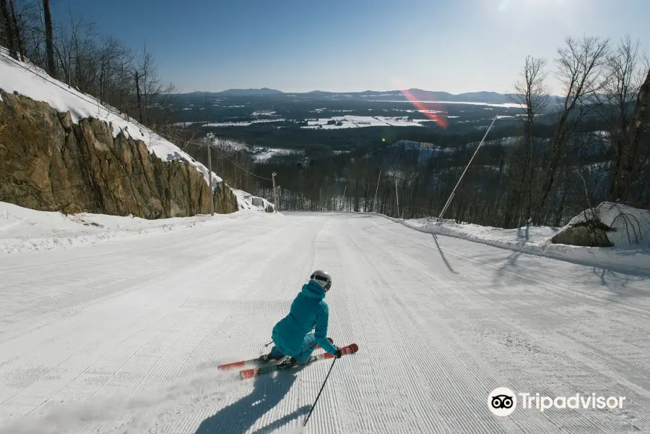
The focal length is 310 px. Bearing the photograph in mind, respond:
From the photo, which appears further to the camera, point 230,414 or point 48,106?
point 48,106

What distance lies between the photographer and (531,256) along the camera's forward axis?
9.41 metres

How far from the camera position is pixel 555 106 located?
72.4 ft

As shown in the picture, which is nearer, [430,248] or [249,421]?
[249,421]

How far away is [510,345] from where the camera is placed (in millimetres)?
4246

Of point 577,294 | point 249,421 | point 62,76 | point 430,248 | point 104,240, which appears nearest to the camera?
point 249,421

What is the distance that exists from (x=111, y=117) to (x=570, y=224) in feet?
74.2

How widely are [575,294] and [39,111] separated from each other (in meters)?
19.9

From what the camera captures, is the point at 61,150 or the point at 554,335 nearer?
the point at 554,335

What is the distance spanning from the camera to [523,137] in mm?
24344

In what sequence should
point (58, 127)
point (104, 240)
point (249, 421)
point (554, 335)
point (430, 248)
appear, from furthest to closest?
point (58, 127), point (430, 248), point (104, 240), point (554, 335), point (249, 421)

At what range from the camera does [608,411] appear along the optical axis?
2982 mm

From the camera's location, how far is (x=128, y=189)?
17.6 m

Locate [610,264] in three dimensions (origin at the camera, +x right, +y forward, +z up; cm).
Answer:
(706, 776, -117)

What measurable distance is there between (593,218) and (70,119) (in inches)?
853

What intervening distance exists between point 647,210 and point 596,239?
189 cm

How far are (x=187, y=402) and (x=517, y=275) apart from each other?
7.60 m

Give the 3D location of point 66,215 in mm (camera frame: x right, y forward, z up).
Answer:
(-11142, 13508, 47)

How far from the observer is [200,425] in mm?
2770

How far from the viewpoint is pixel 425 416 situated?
294cm

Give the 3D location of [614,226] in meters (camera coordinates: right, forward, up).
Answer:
(8.08, 8.77, -0.27)

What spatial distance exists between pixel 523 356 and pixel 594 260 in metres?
6.02

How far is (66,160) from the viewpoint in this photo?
1473cm
